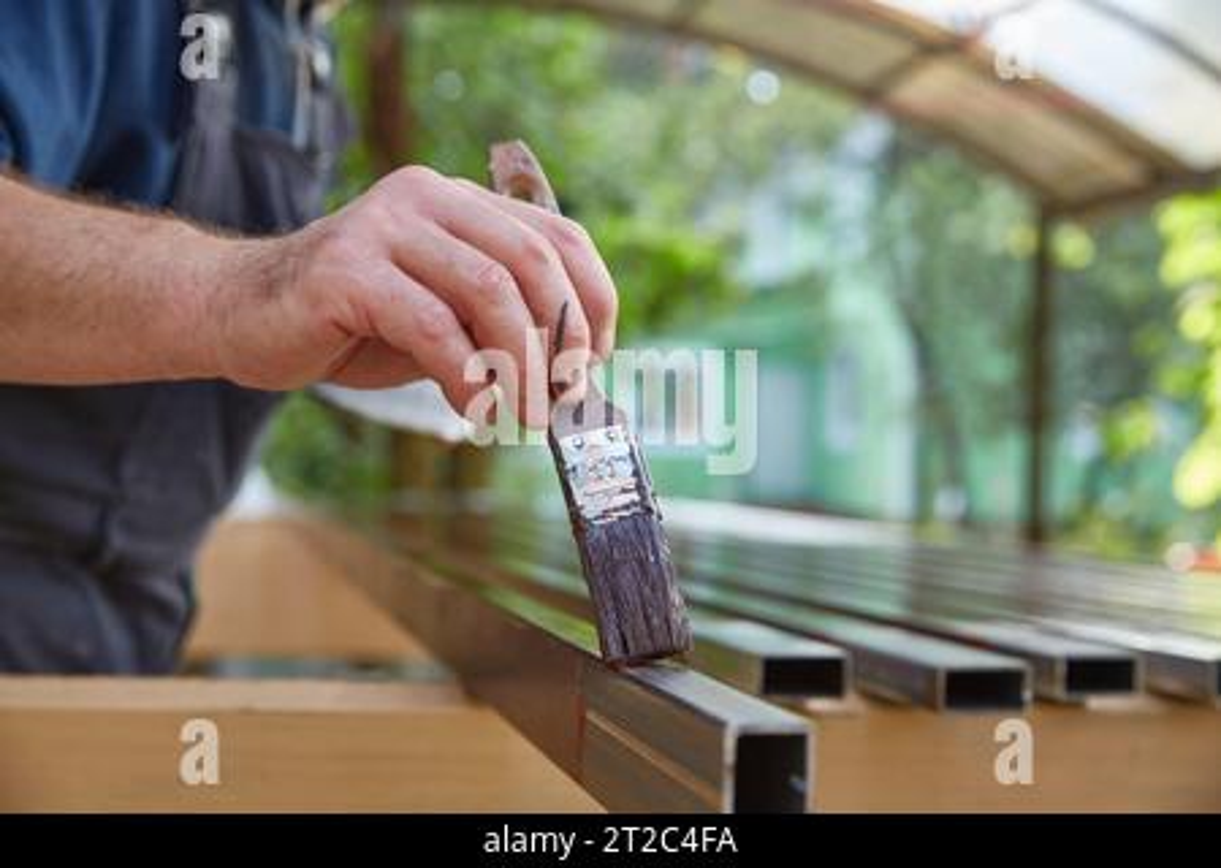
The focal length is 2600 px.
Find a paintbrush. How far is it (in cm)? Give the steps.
Position in the image: (606, 484)
Endpoints: (508, 142), (655, 657)
Apparent size = √((655 − 508)² + (657 − 142)²) = 536 px
Actual size ≈ 20.0 cm
Distance from the camera = focal length × actual size ÷ apparent size = 2600 × 20.0 ÷ 536 = 97.0 cm
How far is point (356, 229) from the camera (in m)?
0.966
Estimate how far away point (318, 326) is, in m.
0.977
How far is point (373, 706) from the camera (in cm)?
120.6
